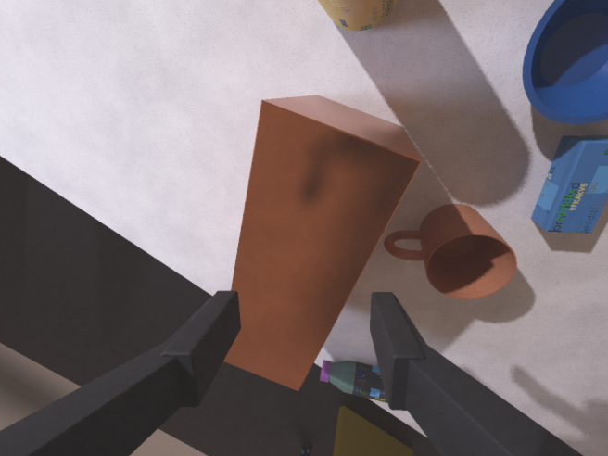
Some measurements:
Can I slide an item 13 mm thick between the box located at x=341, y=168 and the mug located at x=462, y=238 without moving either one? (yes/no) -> yes
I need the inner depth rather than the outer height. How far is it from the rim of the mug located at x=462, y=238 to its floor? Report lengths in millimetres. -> 61 mm
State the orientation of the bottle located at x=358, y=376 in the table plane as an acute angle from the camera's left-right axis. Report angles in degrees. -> 1°
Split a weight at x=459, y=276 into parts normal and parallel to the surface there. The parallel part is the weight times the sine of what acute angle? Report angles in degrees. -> 88°
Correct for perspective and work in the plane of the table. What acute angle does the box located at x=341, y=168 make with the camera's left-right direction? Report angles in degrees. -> 75°
